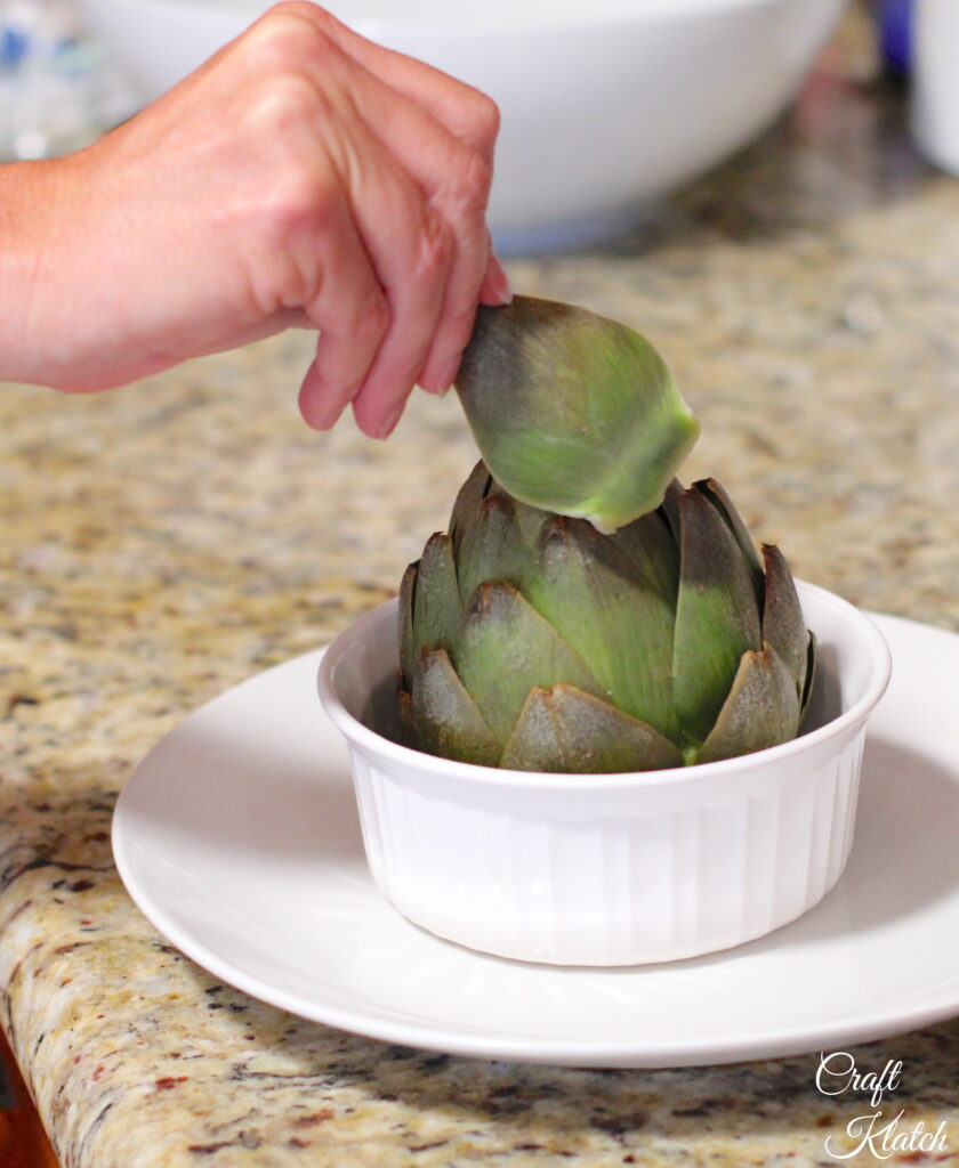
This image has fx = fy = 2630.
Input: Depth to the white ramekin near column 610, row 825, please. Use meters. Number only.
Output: 0.597
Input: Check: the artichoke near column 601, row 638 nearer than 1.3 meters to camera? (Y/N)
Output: Y
